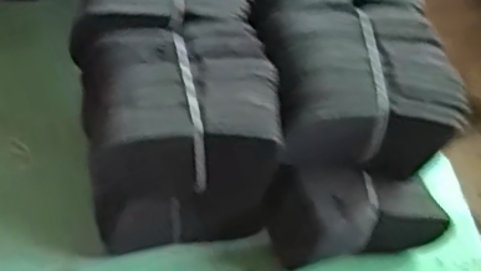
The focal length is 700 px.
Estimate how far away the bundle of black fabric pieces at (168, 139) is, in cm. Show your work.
Endpoints: (188, 23), (188, 243)
True size ≈ 18.3 cm
Size in pixels = 243 - 23 = 220 px
Depth = focal length · true size / size in pixels = 700 · 18.3 / 220 = 58.2 cm
